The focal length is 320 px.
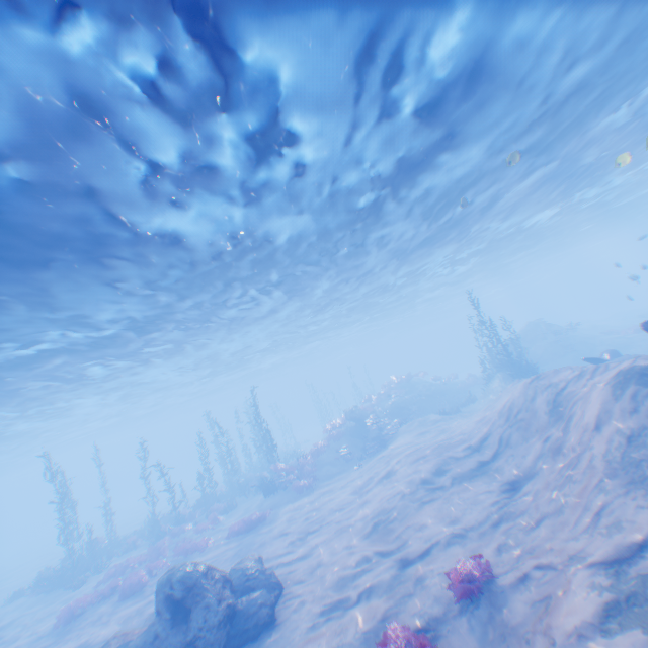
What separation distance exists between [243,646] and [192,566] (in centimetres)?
249

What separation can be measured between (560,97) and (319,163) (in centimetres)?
987

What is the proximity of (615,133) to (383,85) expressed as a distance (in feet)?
53.8

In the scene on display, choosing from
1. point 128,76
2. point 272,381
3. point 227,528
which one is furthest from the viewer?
point 272,381

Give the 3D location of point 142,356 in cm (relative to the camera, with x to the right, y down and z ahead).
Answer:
(-1338, 242, 2386)

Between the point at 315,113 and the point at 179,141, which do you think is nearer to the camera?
the point at 179,141

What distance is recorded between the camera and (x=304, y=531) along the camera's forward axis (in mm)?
14906

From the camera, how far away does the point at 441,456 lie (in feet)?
46.9

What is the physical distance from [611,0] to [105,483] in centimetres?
4093

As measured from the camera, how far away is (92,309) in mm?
14672

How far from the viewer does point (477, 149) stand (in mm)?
13727

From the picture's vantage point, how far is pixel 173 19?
5883 mm

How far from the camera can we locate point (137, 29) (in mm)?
5832

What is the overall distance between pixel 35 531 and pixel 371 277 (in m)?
97.4

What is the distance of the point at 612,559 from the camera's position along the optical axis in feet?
18.2

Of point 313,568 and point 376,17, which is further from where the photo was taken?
point 313,568

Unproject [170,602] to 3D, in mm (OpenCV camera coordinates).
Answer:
(-4365, 7937, 9219)

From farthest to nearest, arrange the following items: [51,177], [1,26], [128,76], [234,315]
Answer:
[234,315], [51,177], [128,76], [1,26]

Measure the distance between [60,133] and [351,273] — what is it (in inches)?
711

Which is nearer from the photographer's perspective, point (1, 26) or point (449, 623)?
point (1, 26)

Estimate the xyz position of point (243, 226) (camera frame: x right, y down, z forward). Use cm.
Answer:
(-319, -387, 1282)

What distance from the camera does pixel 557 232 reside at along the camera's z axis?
3566cm

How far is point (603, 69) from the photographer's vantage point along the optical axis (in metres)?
11.7
